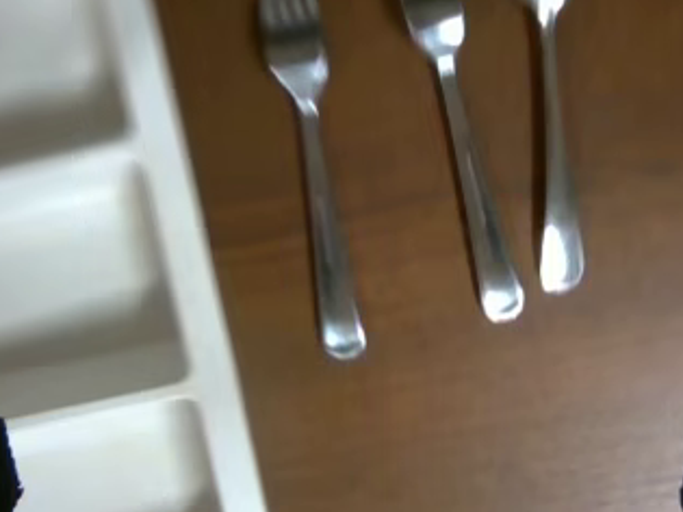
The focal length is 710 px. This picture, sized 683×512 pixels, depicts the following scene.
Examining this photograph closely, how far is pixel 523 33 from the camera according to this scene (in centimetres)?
31.5

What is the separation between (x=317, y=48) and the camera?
314mm

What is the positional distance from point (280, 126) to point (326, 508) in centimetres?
18.3

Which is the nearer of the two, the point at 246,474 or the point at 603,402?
the point at 246,474

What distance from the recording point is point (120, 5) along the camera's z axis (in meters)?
0.276

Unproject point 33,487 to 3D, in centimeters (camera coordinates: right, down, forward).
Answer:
(-15.1, 11.3, 35.4)

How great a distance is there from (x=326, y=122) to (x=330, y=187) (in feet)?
0.100

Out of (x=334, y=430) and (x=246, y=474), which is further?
(x=334, y=430)

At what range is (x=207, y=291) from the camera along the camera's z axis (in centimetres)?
28.7

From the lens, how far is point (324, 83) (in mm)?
323

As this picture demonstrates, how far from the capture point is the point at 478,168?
322 millimetres

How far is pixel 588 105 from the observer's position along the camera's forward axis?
12.47 inches

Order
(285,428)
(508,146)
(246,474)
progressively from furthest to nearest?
(285,428)
(508,146)
(246,474)

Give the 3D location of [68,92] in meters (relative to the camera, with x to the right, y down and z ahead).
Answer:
(-0.129, -0.078, 0.328)

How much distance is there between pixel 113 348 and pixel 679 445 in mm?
269

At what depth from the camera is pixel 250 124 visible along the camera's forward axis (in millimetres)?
328

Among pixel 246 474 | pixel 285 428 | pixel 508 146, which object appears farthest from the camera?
pixel 285 428

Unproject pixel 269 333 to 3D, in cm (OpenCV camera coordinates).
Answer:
(-3.4, 3.6, 33.8)

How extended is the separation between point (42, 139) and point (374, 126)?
158 millimetres

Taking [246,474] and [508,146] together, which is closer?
[246,474]

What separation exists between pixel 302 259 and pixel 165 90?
101 millimetres

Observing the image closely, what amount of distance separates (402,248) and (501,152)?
0.064 metres

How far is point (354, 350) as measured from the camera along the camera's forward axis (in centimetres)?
33.6
